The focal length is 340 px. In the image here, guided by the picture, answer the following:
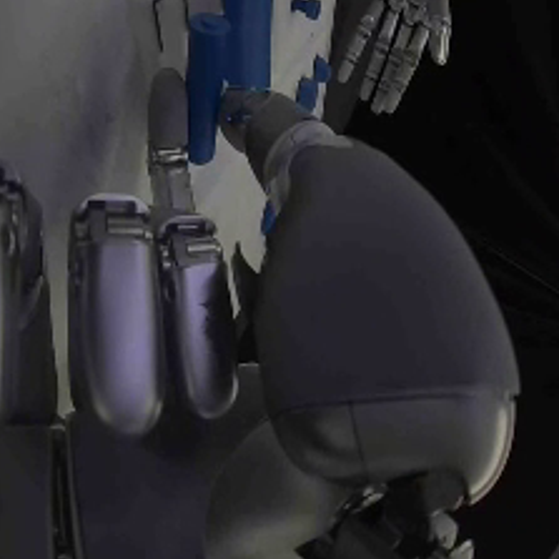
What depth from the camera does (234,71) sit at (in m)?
0.147

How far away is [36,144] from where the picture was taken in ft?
0.294

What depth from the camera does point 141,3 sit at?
10.2cm

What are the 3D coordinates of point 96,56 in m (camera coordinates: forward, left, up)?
(0.096, 0.065, 0.061)

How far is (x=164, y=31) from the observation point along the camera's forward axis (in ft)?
0.359

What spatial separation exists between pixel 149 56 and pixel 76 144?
0.134ft

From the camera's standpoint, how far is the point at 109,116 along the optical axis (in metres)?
0.114

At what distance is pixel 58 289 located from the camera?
0.412 ft

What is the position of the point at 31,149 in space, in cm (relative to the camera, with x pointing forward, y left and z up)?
(8.9, 8.2, 3.1)

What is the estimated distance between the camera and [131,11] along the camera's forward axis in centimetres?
10.1

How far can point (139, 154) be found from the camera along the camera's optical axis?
14.0cm

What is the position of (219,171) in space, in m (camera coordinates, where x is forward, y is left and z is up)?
(0.209, 0.038, 0.055)

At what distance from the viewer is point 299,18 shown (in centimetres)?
23.3

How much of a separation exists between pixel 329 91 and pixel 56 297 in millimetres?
423

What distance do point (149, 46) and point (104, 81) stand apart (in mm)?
22
